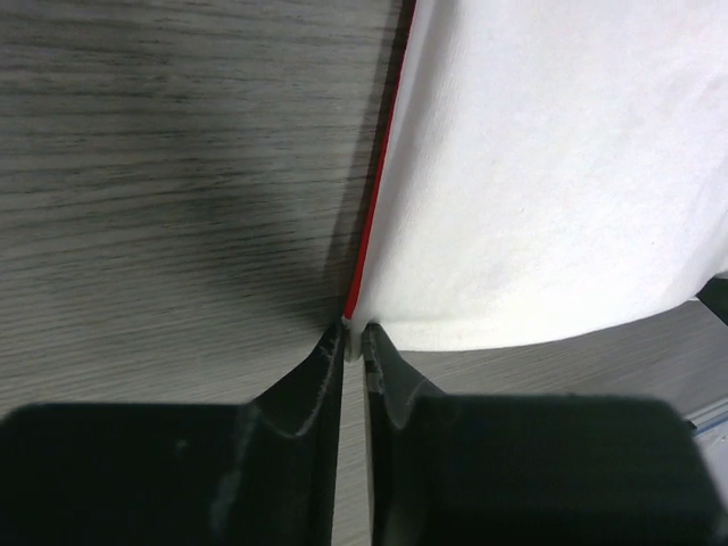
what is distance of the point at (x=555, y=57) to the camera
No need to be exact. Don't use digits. One hundred seventeen millimetres
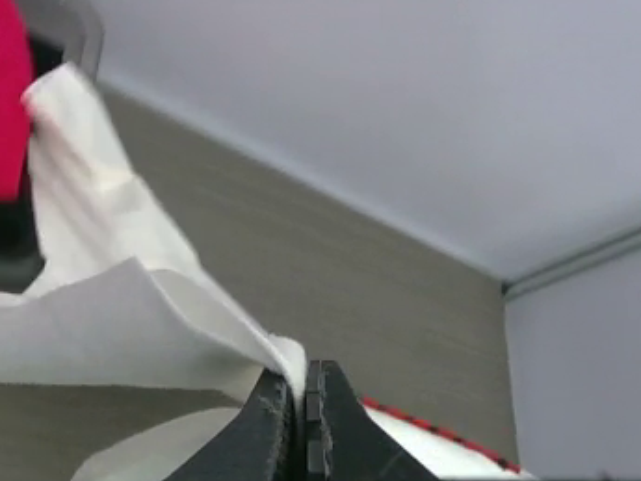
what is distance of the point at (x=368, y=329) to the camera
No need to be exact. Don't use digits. Eight hundred ninety-five millimetres
